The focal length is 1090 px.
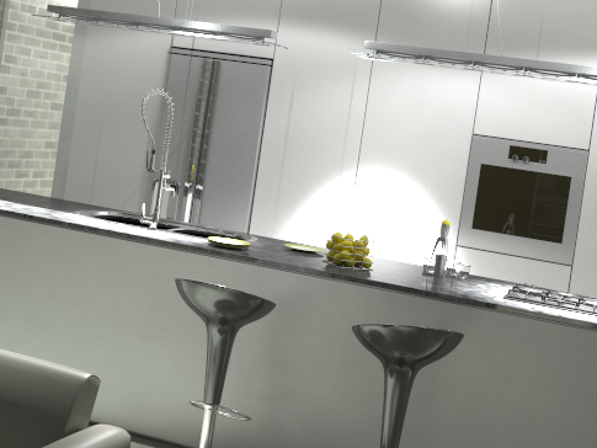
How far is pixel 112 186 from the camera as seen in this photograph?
7581mm

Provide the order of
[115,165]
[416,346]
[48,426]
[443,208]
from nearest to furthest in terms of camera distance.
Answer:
[48,426], [416,346], [443,208], [115,165]

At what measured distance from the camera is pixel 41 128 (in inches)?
334

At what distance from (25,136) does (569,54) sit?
4.28 meters

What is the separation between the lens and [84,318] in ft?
18.2

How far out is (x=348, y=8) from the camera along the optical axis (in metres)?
6.99

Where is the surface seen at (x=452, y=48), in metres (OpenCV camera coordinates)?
(0.96, -1.10, 6.79)

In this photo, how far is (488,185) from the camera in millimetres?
6763

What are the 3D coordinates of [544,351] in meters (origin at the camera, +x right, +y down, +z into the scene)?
(1.07, 0.55, 4.83)

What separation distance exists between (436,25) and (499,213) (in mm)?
1238

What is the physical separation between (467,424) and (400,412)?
540 mm

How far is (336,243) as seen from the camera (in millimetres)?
5410

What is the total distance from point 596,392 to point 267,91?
3245 mm

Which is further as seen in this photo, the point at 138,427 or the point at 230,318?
the point at 138,427

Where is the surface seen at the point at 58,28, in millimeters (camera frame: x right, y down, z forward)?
(-1878, -1523, 8393)

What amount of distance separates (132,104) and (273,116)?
1.05 m

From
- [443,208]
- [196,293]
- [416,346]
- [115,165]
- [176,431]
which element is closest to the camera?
[416,346]

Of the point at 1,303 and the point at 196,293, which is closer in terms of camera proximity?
the point at 196,293

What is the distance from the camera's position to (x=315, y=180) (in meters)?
7.11

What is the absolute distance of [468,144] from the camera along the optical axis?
6.79m

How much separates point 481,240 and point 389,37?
4.61 ft

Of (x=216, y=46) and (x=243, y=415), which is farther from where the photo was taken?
(x=216, y=46)

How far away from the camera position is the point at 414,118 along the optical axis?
689 centimetres
